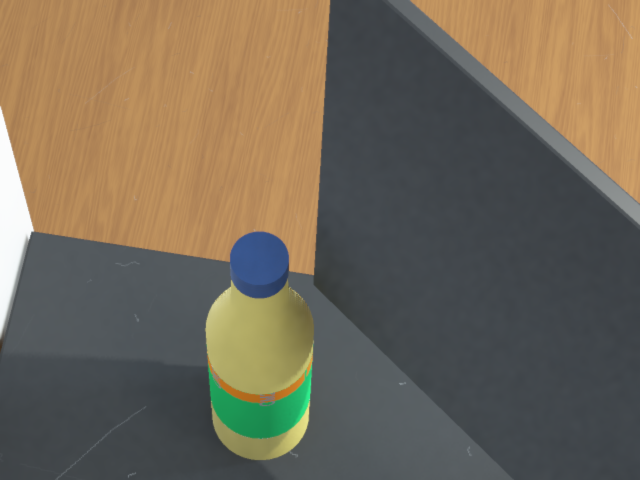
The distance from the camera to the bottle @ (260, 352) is 0.966 m.
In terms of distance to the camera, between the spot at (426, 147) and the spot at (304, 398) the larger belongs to the spot at (304, 398).
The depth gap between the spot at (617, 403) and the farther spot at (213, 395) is 0.268 m.
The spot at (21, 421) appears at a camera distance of 1.113 m.
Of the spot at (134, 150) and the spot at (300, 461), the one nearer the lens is the spot at (300, 461).
